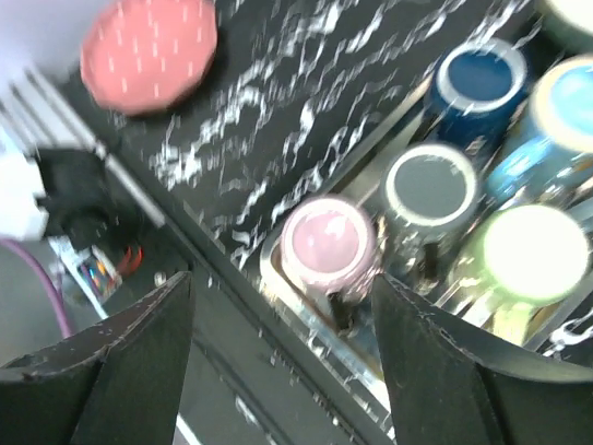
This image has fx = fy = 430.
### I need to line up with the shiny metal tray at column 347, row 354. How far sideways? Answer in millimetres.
Probably 61 mm right.

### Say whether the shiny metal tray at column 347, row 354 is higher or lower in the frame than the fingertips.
The shiny metal tray at column 347, row 354 is lower in the frame.

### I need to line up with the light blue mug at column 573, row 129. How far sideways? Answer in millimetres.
Probably 221 mm right.

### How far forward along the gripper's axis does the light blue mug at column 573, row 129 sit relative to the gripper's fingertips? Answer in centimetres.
It's 18.4 cm.

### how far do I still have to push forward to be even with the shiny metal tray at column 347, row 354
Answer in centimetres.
Around 9.4 cm forward.

